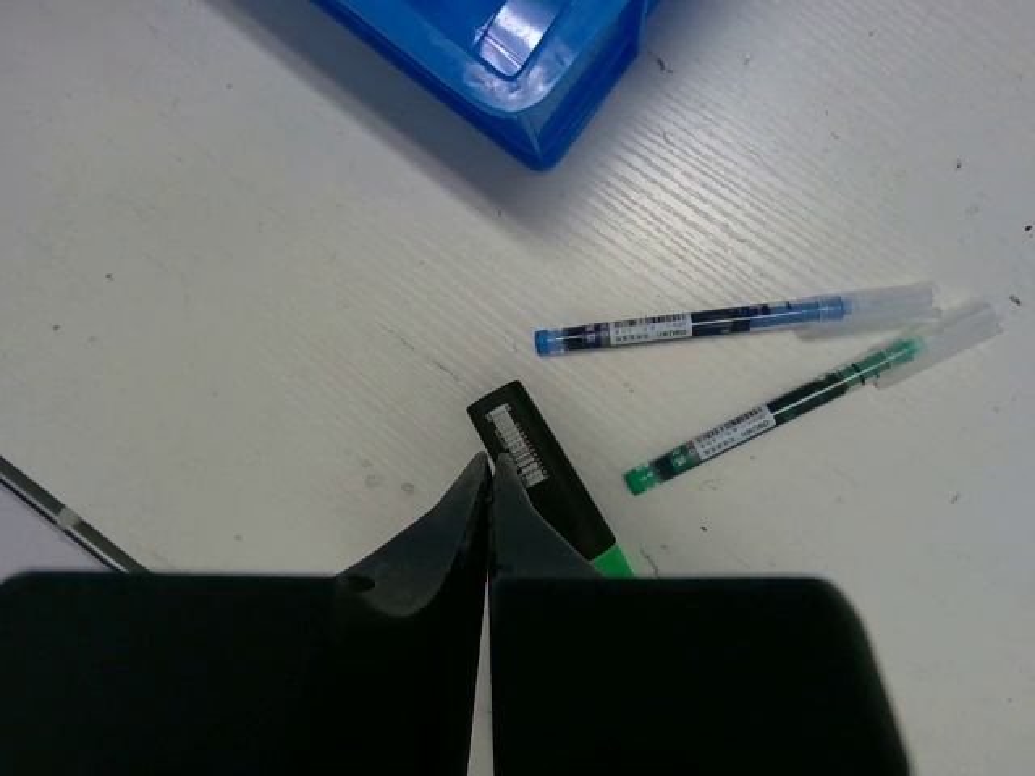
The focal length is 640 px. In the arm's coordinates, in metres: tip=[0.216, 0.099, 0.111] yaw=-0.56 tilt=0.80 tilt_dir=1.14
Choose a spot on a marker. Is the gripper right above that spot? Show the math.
Marker: pixel (549, 472)
Spot straight below the gripper: (534, 419)
Offset right in the picture ≈ 0.006 m
Offset up in the picture ≈ -0.020 m
Picture right, in the arm's axes = (cos(yaw), sin(yaw)) = (cos(-0.56), sin(-0.56)) = (0.847, -0.531)
Picture up, in the arm's axes = (-sin(yaw), cos(yaw)) = (0.531, 0.847)
Move = offset right × picture right + offset up × picture up = 0.006 × (0.847, -0.531) + (-0.020) × (0.531, 0.847) = (-0.006, -0.020) m
New position = tip + move = (0.216, 0.099) + (-0.006, -0.020) = (0.210, 0.079) m
Length of the move = √((-0.006)² + (-0.020)²) = 0.021 m
Lined up (within 0.02 m)? 0.021 ≥ 0.02, so no
